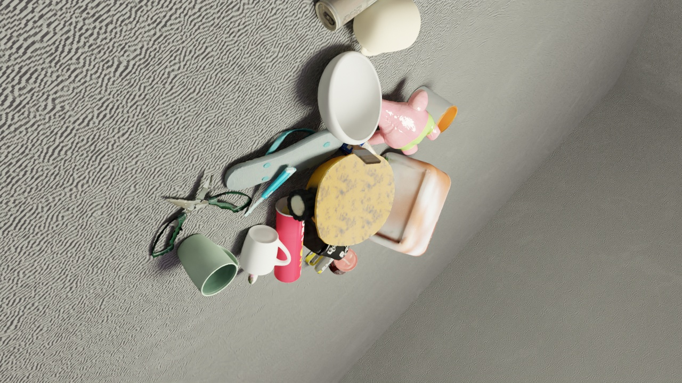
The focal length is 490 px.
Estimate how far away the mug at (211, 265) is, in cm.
97.1
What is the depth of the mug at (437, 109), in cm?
126.0
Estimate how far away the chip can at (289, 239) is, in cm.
116.3
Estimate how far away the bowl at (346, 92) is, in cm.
95.0
